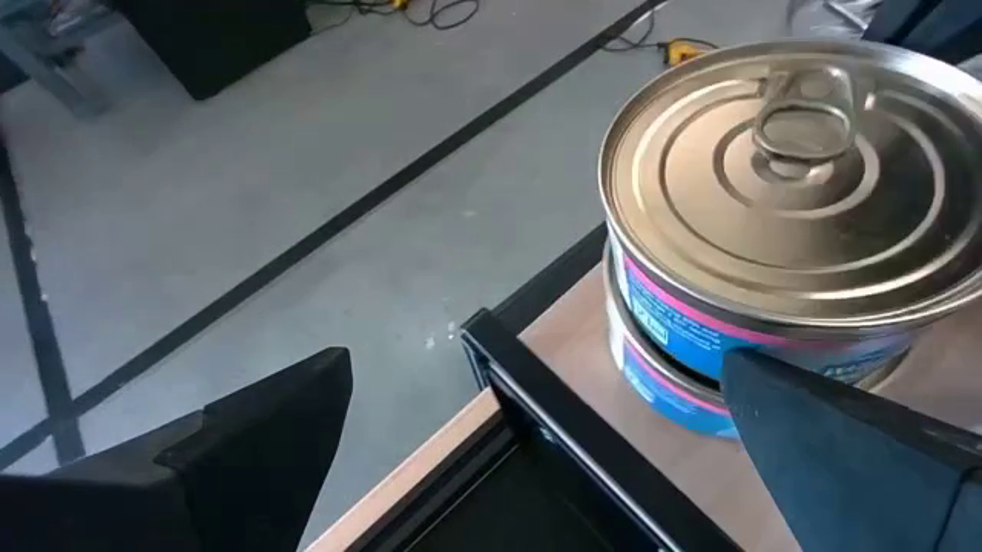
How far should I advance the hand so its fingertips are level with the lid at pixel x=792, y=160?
0.022 m
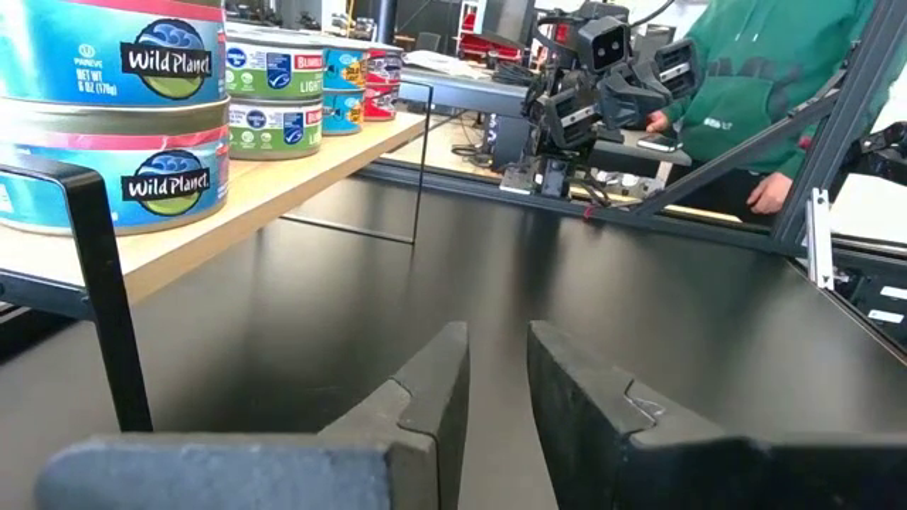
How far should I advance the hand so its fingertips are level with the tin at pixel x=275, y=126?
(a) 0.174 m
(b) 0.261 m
(a) 0.174 m
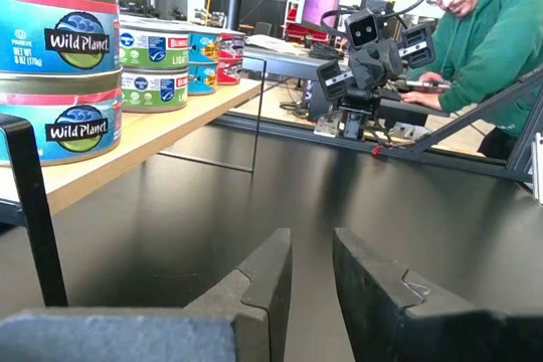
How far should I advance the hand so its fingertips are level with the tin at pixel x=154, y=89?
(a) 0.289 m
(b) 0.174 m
(b) 0.174 m
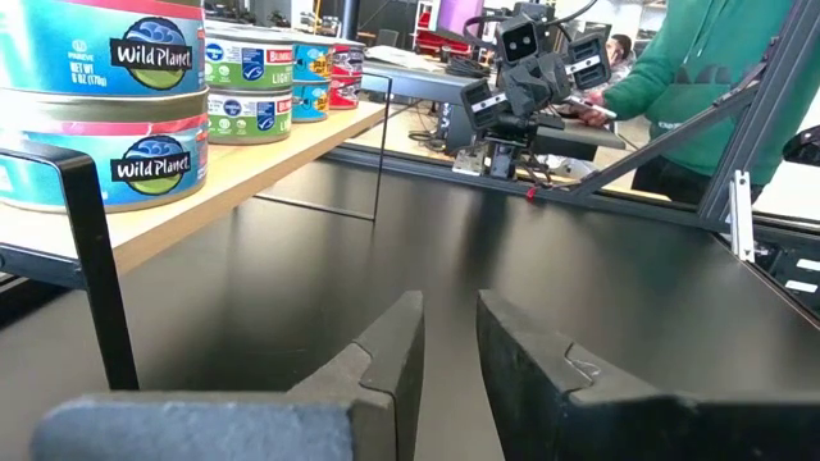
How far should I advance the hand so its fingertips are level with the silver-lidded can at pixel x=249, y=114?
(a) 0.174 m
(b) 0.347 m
(a) 0.174 m
